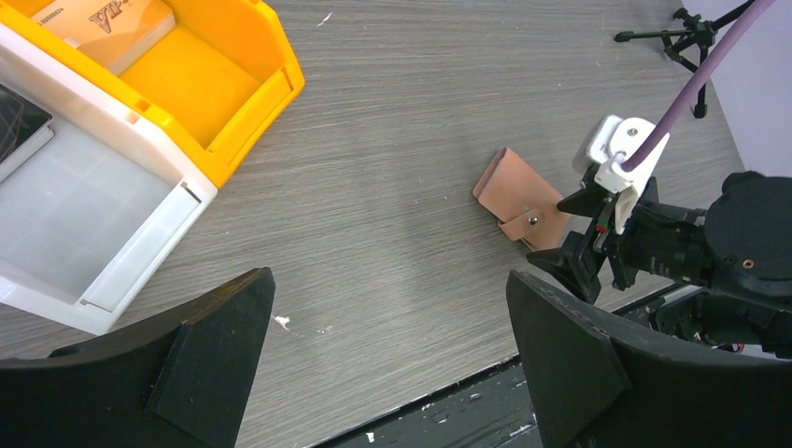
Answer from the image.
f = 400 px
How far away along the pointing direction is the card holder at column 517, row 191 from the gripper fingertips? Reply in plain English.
In the pointing direction, the distance still to close between the jaws and the card holder is 22.5 cm.
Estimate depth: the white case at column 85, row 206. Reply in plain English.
The white case has a depth from the camera of 28.6 cm.
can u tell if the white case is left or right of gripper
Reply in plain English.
Horizontally, the white case is offset from the gripper to the left.
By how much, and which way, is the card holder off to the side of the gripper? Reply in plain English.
In the left-right direction, the card holder is displaced from the claw by 13.5 cm right.
